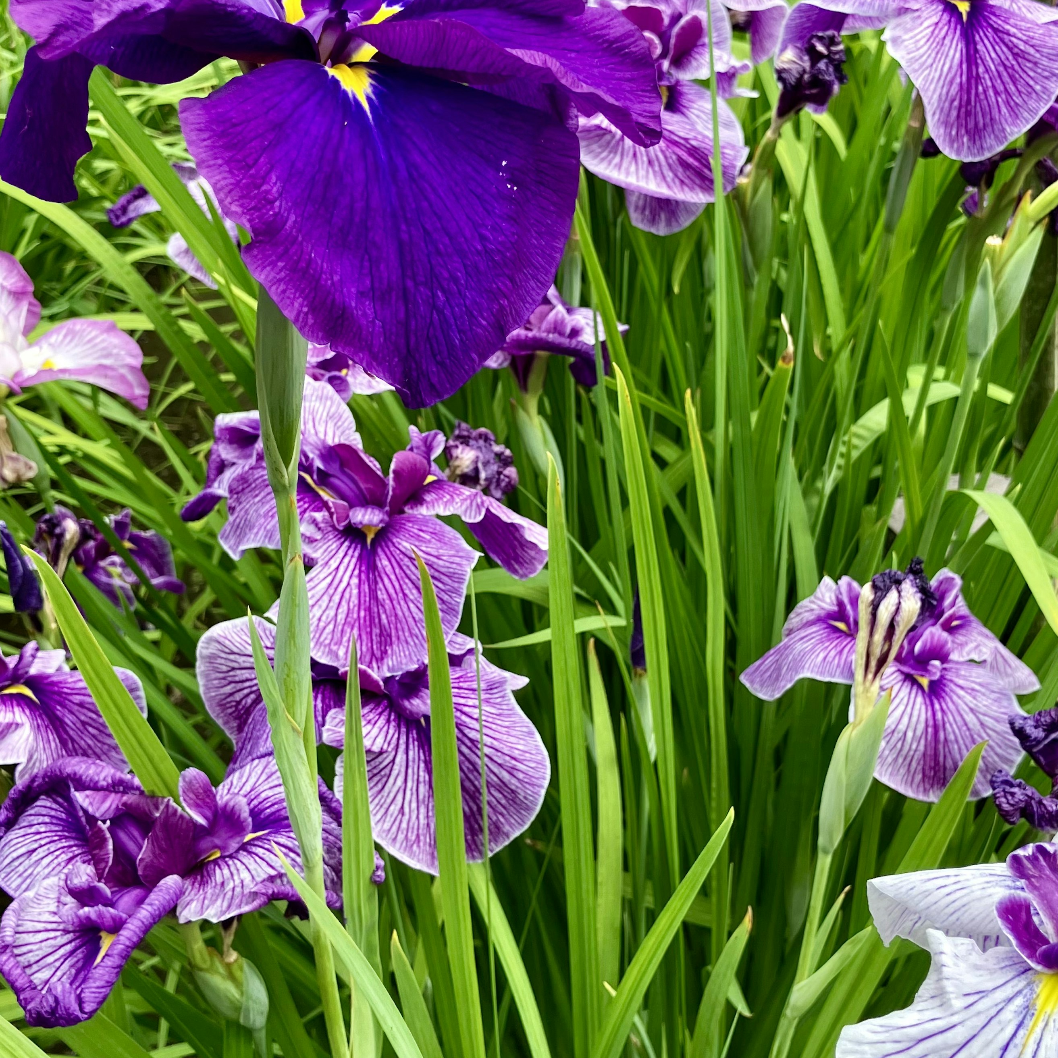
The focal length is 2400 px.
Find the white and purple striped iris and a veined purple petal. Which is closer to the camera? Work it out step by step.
White and purple striped iris: pixel (911, 671), depth ≈ 84.8 cm
Veined purple petal: pixel (391, 208), depth ≈ 56.8 cm
Compare the depths: 56.8 < 84.8
Closer: veined purple petal
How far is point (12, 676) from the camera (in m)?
0.851
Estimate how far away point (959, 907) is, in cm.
60.3
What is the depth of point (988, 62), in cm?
94.6
